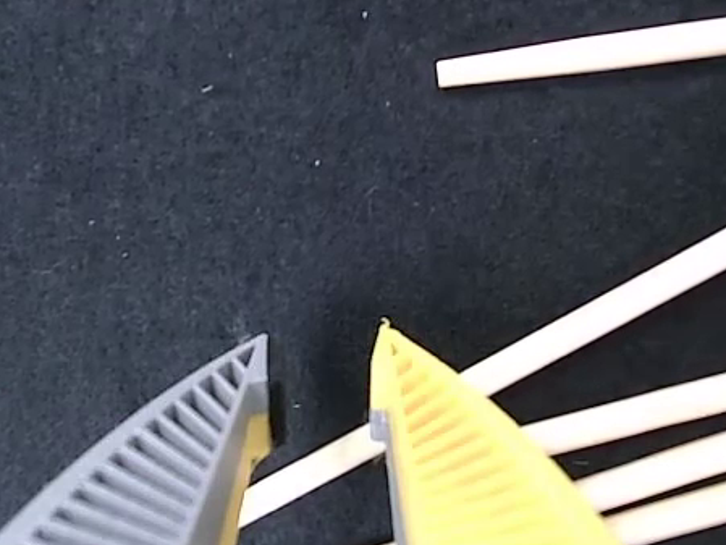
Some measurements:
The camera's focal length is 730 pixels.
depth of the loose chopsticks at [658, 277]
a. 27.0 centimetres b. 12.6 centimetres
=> b
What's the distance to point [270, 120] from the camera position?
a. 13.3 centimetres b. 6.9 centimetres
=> a
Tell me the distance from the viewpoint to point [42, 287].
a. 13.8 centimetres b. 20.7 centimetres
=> a
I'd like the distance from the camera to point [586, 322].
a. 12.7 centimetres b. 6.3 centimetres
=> a
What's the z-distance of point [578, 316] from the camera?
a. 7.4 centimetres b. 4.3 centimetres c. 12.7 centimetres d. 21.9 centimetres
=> c
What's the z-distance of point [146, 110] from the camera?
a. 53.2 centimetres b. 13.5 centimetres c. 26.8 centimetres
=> b
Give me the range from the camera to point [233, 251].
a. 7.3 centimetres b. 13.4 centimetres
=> b
